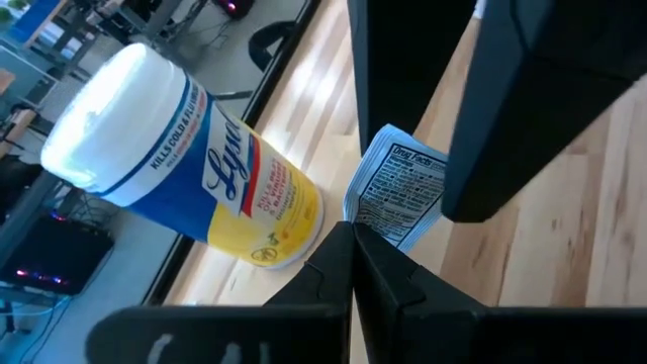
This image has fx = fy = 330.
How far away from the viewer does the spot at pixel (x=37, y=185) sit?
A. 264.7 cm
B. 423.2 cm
A

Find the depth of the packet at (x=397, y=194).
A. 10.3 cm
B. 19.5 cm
A

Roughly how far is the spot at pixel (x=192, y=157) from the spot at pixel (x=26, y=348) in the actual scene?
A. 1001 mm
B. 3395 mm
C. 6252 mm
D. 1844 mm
B

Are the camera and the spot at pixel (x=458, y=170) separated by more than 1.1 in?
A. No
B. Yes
B

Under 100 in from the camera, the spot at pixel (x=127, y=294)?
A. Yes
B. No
A

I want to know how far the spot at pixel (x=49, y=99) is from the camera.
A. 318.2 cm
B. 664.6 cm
A

